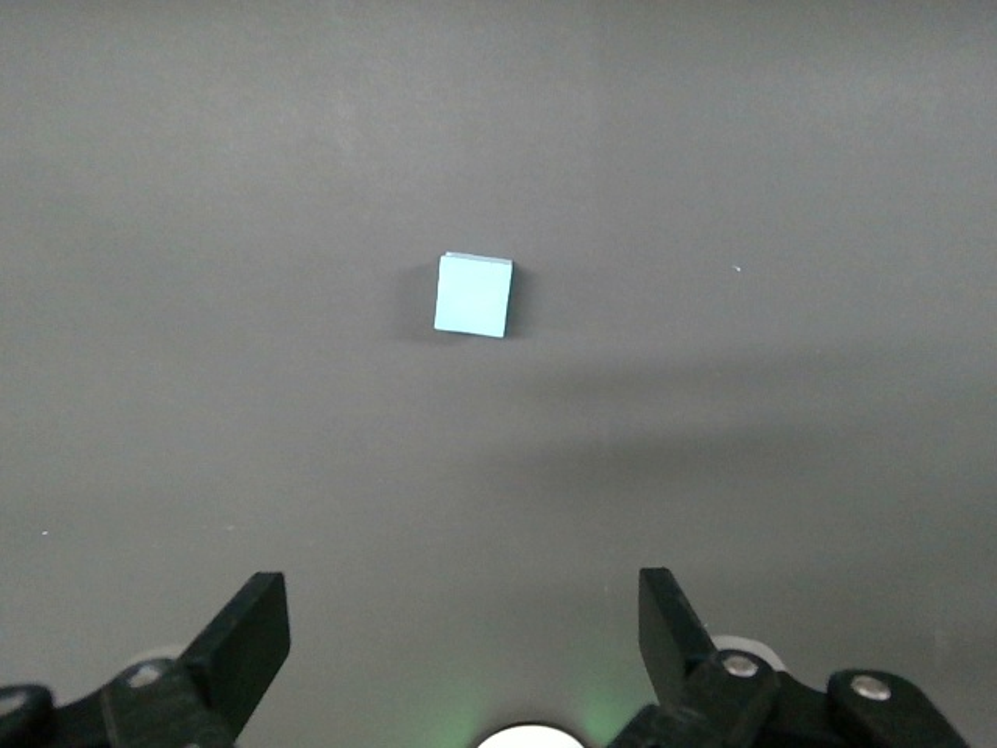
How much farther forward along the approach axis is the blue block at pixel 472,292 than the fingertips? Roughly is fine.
0.33m.
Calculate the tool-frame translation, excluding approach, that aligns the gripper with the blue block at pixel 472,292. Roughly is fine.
0.01m to the left, then 0.10m up.
